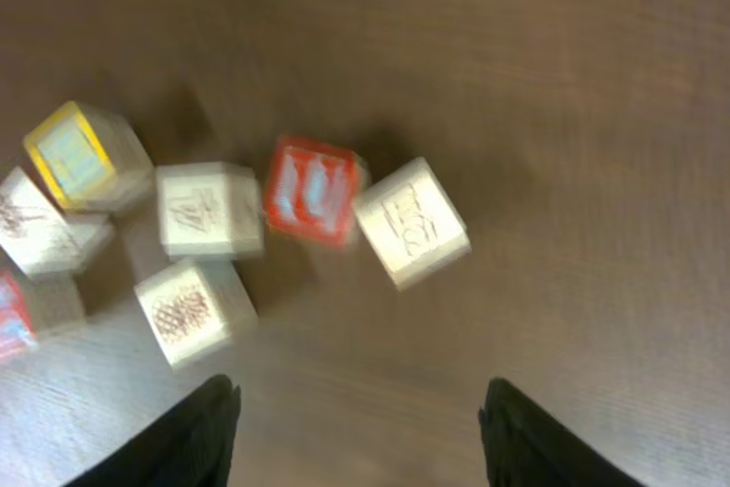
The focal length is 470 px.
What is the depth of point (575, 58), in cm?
18.2
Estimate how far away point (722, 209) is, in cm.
17.3
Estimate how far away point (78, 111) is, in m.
0.189
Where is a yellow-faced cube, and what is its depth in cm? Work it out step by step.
Position in the image: (85, 150)
Endpoints: (46, 185), (133, 132)
Span in pixels = sqrt((133 - 46)^2 + (185 - 132)^2) = 102 px
True span: about 4.2 cm
Distance = focal length * true span / span in pixels = 470 * 4.2 / 102 = 19.4 cm
